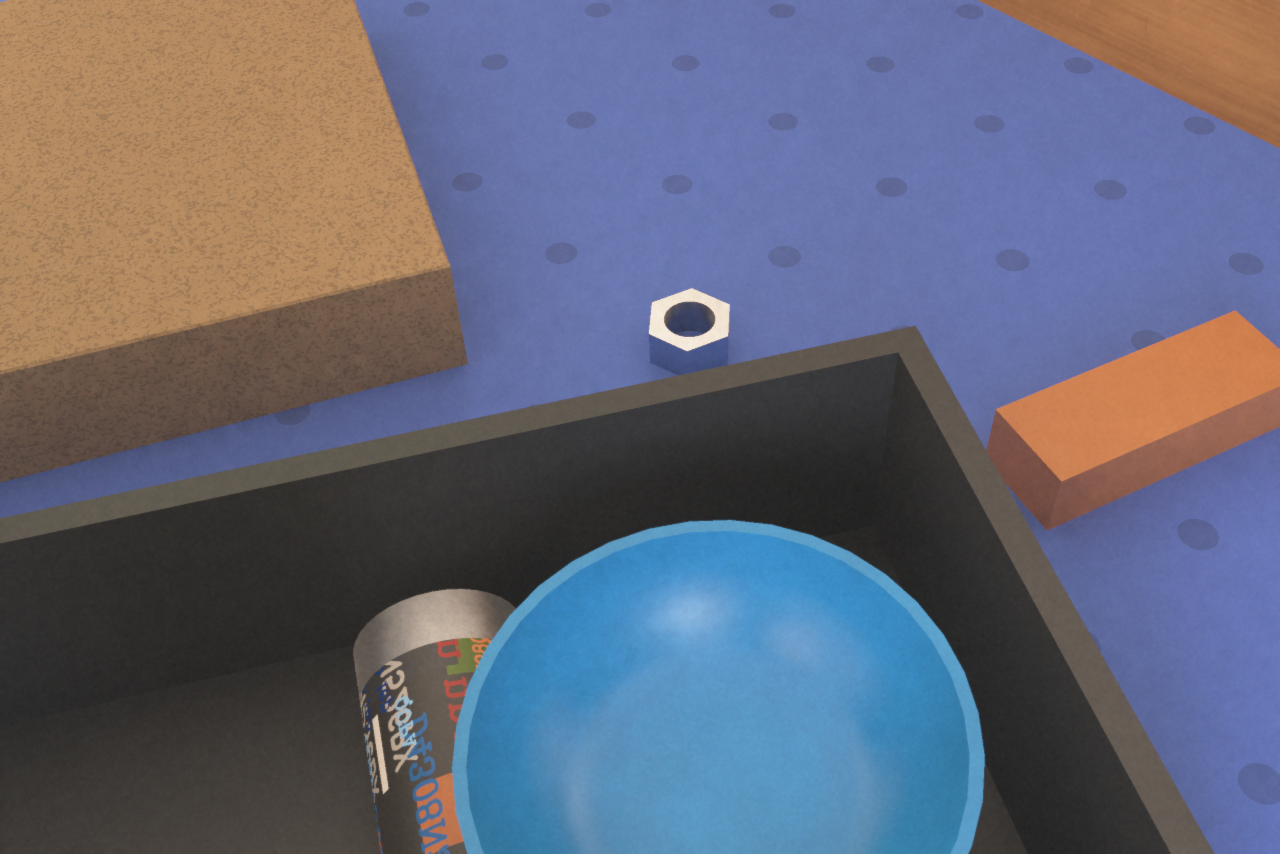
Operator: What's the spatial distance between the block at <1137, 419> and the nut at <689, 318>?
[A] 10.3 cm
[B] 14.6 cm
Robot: B
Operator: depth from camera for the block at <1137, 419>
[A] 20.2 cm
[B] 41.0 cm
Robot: B
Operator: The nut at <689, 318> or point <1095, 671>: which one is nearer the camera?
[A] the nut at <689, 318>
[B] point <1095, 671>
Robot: B
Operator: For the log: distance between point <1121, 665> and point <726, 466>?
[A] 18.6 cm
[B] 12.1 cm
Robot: B
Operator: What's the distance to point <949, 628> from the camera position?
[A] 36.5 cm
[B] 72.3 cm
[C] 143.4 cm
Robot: A
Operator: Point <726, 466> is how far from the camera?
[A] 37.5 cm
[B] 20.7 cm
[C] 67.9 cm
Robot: A
